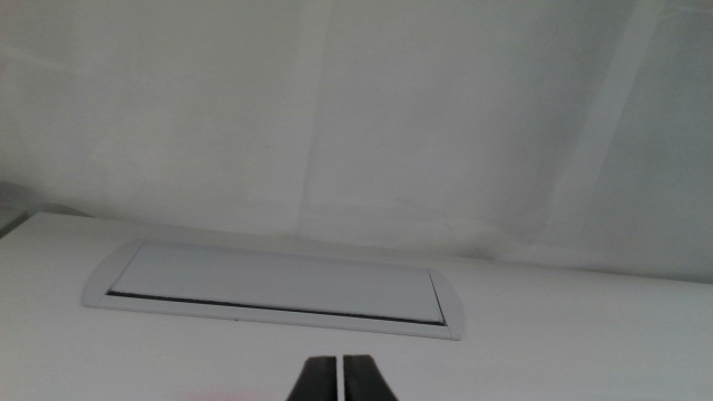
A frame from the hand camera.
Tell me how far into the scene the flat white panel seen at [279, 292] sits, measured from the camera. [centimeters] No need to be exact. Tell me briefly.
=> About 46 centimetres from the camera.
How far is the pale curtain seen at [357, 123] from where the picture was taken? [centimeters] No need to be exact. Tell me briefly.
=> Approximately 51 centimetres.
If you stretched a string from the pale curtain seen at [357, 123] straight to the flat white panel seen at [279, 292], how long would it be? [centimeters] No need to be exact. Tell me briefly.
=> Roughly 18 centimetres.
If I'm looking through this camera, how far away is point [404, 18]? [centimeters] No need to be exact. Tell me briefly.
=> The camera is 46 centimetres from point [404, 18].
Please identify which of point [686, 97] and point [259, 312] is nearest the camera. Tell me briefly.
=> Point [259, 312] is closest.
How far away does point [418, 195] sit from the point where this was shot? [centimeters] No need to be exact. Tell me briefly.
=> It's roughly 55 centimetres from the lens.
